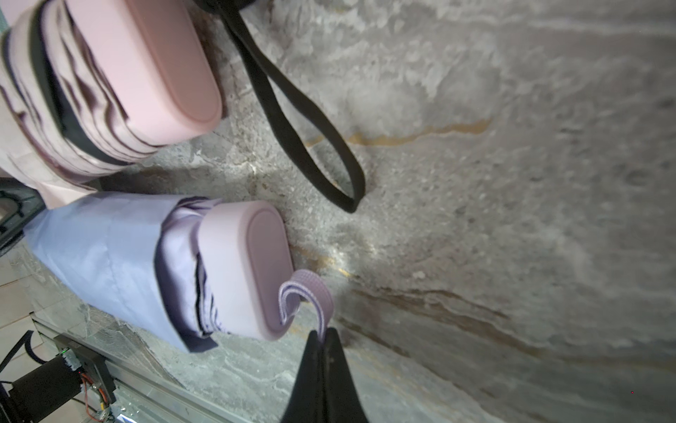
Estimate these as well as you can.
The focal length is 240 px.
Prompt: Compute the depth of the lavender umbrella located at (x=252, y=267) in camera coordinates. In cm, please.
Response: 8.4

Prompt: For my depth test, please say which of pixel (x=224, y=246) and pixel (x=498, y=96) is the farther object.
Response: pixel (x=224, y=246)

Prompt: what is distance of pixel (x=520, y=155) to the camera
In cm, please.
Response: 6.1

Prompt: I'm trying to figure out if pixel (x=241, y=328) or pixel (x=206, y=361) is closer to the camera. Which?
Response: pixel (x=241, y=328)

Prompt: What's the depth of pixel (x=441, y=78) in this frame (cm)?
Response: 6.5

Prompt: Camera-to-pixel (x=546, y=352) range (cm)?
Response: 7.1

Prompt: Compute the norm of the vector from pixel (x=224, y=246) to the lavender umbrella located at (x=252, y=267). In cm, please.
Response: 1.2

